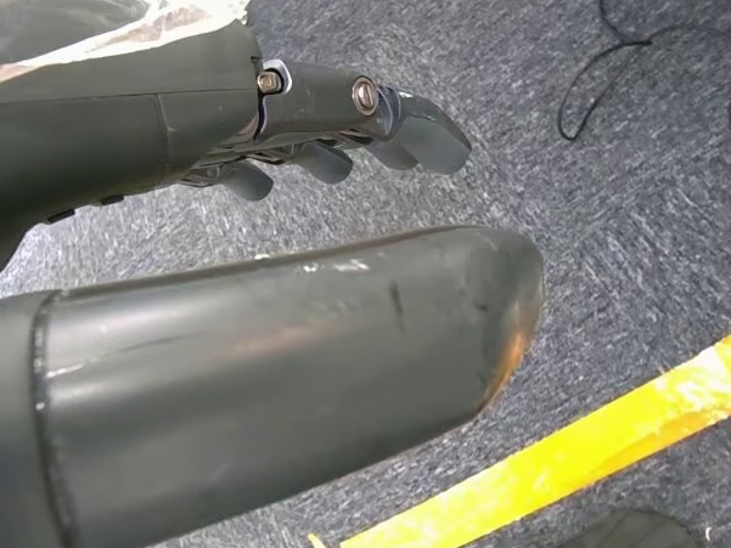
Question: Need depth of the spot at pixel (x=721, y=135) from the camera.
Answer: 58.8 centimeters

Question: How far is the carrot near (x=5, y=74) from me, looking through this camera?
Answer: I don't see a carrot.

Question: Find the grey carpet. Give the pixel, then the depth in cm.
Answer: (x=661, y=169), 60.4 centimeters

